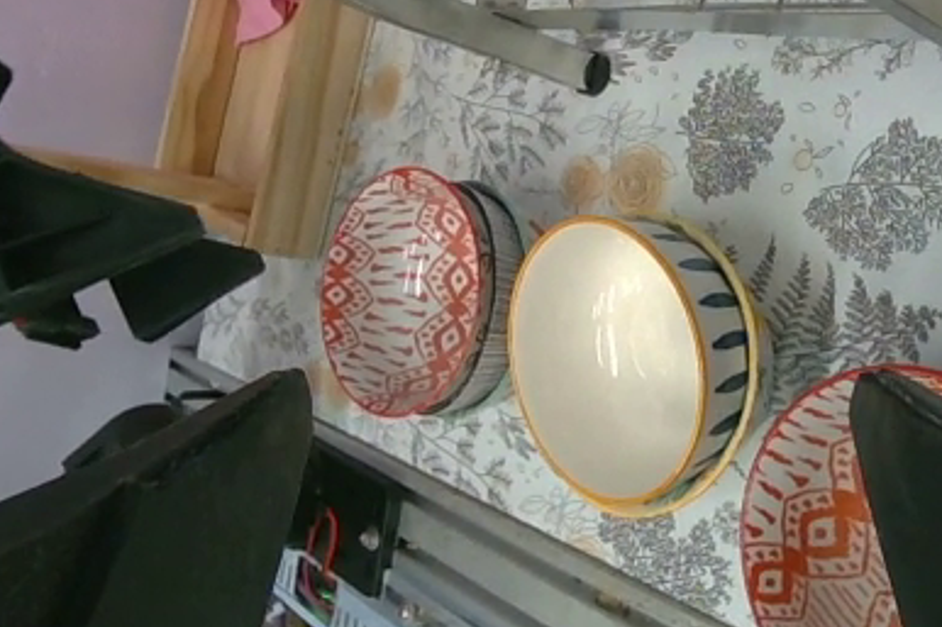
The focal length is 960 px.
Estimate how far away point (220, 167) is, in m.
0.84
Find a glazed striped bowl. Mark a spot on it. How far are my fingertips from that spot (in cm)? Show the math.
Where the fingertips would meet: pixel (582, 345), depth ≈ 14.9 cm
Glazed striped bowl: pixel (630, 330), depth ≈ 40.9 cm
Forward = object depth - fingertip depth = 40.9 - 14.9 = 26.0 cm
Right of the fingertips ≈ 1.9 cm
Down from the fingertips ≈ 2.6 cm
Total distance = sqrt(forward^2 + right^2 + down^2) = sqrt(26.0^2 + 1.9^2 + 2.6^2) = 26.2 cm
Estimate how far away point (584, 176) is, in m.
0.50
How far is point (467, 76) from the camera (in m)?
0.59
